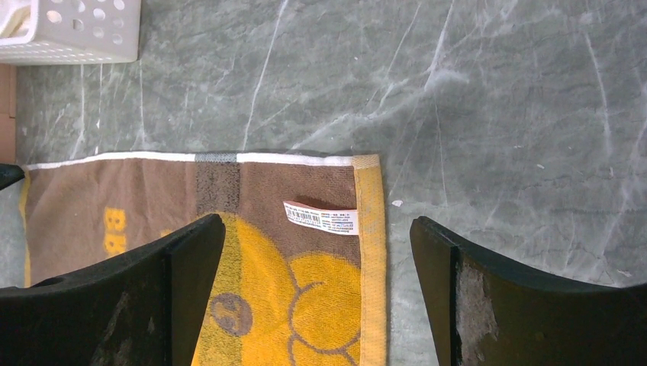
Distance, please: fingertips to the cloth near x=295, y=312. Around 11.2 centimetres, I'd say.
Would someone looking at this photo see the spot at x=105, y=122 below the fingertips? No.
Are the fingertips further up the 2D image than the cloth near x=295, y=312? Yes.
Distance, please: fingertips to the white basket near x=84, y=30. Around 26.5 centimetres, I'd say.
